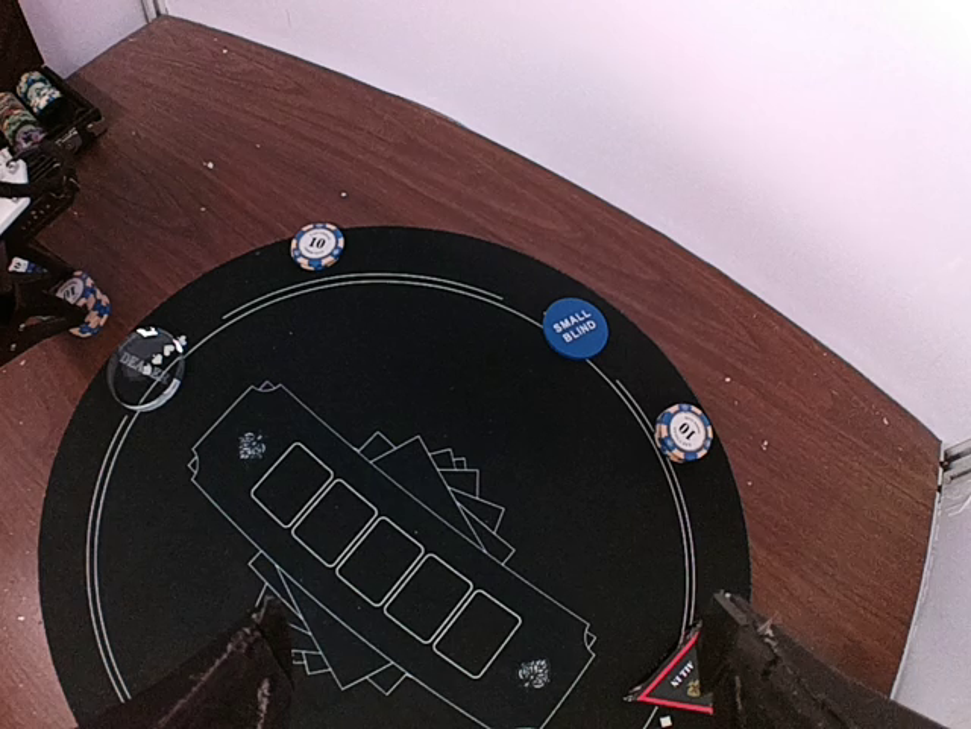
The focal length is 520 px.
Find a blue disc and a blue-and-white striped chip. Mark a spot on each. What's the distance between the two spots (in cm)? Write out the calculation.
Blue disc: pixel (574, 325), depth ≈ 36.7 cm
Blue-and-white striped chip: pixel (314, 246), depth ≈ 35.9 cm
Offset in the image plane ≈ 19.9 cm
Depth offset = 36.7 − 35.9 = 0.8 cm
Distance = √(offset in the image plane² + depth offset²) = √(19.9² + 0.8²) = 19.9 cm
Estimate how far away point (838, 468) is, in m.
0.351
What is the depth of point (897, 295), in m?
0.334
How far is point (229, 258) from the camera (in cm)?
35.5
